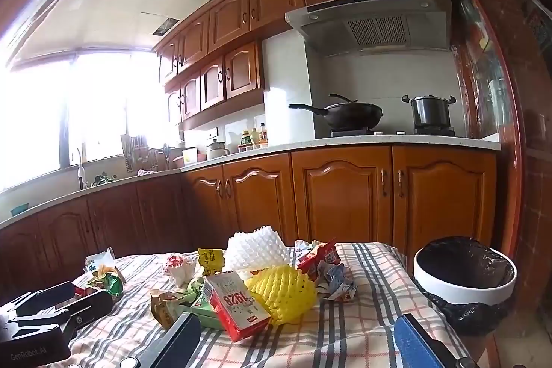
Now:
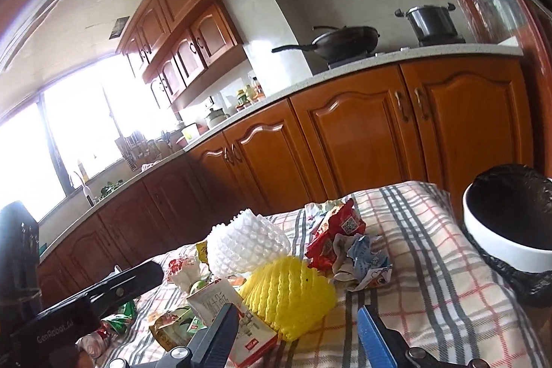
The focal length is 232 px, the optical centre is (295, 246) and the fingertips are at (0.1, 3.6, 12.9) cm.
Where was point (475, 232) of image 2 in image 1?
[420, 278]
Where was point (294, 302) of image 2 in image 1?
[290, 293]
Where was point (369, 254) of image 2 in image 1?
[342, 276]
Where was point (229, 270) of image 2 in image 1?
[243, 265]
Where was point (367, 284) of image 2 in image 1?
[337, 296]
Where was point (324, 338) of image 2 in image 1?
[303, 326]
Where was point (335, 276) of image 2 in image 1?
[315, 288]
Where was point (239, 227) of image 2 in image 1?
[262, 235]
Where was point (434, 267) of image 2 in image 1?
[385, 294]
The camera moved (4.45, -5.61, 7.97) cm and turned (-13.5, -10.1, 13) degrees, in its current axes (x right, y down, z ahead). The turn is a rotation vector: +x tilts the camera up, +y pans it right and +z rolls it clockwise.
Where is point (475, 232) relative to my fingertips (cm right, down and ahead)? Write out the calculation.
In image 1: (420, 278)
Lens distortion: too large to triangulate
Depth by eye ≈ 19.1 cm
Right of the camera ≈ 19.1 cm
Down from the camera ≈ -1.4 cm
Offset = (right, down, depth) - fingertips = (19.1, -1.4, 19.1) - (0.1, 3.6, 12.9) = (19.0, -5.0, 6.2) cm
Would closing now pinch that exact spot? no
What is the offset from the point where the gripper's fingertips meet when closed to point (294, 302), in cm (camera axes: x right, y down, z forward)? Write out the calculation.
In image 1: (290, 293)
Lens distortion: small
Corrected for the turn = (290, 293) rotated by (13.5, 10.1, -13) degrees = (335, 234)
Shift in y = 234 - 302 = -68 px
Pixels from centre = 234 - 246 = -12 px
Depth = (focal length * move down - pixels from centre * move ahead) / shift = (232 * (-5.61) - (-12) * 7.97) / (-68) = (-1301.52 - (-95.64)) / (-68) = -1205.88 / (-68) = 17.7 cm
Right of the camera ≈ -0.1 cm
Down from the camera ≈ 4.4 cm
Offset = (right, down, depth) - fingertips = (-0.1, 4.4, 17.7) - (0.1, 3.6, 12.9) = (-0.2, 0.8, 4.8) cm
Would closing now pinch that exact spot? no
